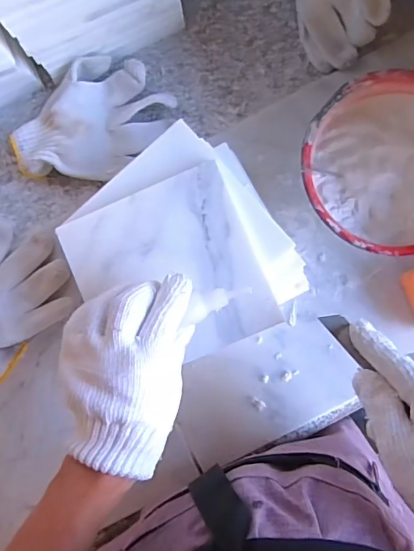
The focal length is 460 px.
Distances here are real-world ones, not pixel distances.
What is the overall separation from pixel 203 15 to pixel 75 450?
455 mm

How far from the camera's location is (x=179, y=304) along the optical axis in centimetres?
33.2

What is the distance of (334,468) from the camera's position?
1.185 feet

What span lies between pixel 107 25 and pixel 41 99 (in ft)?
0.380

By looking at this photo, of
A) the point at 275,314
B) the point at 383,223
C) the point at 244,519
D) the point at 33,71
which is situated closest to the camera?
the point at 244,519

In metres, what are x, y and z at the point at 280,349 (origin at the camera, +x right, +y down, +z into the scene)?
(0.075, 0.076, 0.459)

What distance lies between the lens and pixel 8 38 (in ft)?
1.466

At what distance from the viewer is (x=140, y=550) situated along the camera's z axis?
33.5 cm

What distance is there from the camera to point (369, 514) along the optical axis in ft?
1.074

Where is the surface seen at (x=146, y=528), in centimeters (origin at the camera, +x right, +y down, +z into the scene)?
(-4.7, 19.9, 34.9)

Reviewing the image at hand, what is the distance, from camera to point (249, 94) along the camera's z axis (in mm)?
501

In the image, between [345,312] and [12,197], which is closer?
[345,312]

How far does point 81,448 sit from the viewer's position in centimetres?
31.2

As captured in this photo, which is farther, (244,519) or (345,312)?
(345,312)

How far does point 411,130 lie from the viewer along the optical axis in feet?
1.439

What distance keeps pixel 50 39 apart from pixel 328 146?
0.923 ft

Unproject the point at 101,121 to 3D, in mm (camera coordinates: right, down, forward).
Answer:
(-109, -158, 493)

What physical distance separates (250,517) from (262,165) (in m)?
0.332

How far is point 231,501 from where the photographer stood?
320 millimetres

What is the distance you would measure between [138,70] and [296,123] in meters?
0.172

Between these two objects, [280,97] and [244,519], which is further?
[280,97]

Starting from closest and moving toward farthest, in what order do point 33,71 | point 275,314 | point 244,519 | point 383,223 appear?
point 244,519 < point 275,314 < point 383,223 < point 33,71

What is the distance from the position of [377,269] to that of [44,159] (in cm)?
35.1
